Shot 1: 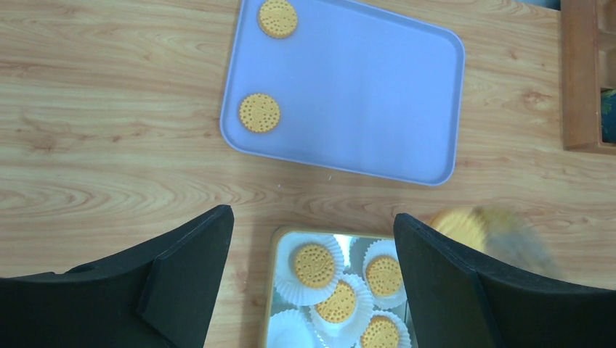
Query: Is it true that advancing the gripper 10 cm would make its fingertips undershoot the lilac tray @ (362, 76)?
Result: yep
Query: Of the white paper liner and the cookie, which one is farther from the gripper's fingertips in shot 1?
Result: the cookie
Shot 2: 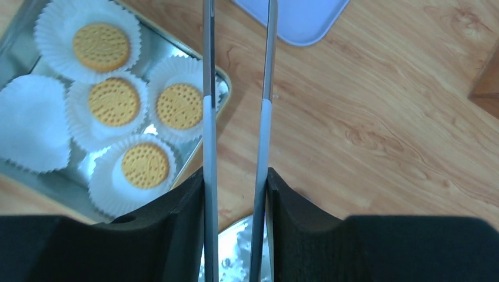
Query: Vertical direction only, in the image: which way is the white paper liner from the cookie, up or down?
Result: down
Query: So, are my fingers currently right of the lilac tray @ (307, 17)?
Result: nope
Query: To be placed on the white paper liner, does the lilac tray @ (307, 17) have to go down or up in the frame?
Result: down
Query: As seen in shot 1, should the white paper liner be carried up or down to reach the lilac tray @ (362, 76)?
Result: up
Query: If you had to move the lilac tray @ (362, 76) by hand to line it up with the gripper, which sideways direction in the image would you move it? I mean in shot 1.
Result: left
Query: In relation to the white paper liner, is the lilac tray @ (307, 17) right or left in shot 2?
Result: right
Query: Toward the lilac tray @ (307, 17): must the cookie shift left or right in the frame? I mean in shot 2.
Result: right
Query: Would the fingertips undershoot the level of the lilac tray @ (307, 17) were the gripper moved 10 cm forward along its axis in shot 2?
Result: yep
